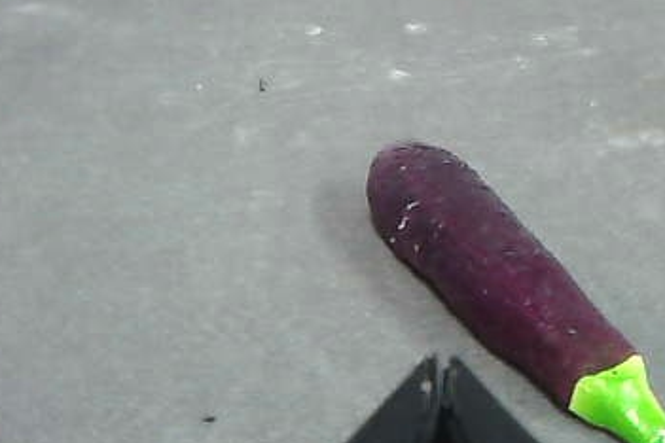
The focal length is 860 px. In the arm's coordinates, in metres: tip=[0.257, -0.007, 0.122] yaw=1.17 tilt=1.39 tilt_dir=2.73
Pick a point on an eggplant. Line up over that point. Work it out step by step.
Eggplant: at (501, 283)
Where the gripper would land: below the image
Gap right in the image ≈ 0.024 m
Gap up in the image ≈ 0.133 m
Image right, in the arm's axes = (cos(yaw), sin(yaw)) = (cos(1.17), sin(1.17)) = (0.390, 0.921)
Image up, in the arm's axes = (-sin(yaw), cos(yaw)) = (-0.921, 0.390)
Move = gap right × image right + gap up × image up = 0.024 × (0.390, 0.921) + 0.133 × (-0.921, 0.390) = (-0.113, 0.074) m
Goal = tip + move = (0.257, -0.007) + (-0.113, 0.074) = (0.144, 0.067) m
Length of the move = √((-0.113)² + 0.074²) = 0.135 m
Lined up before moving (within 0.02 m)? 0.135 ≥ 0.02, so no
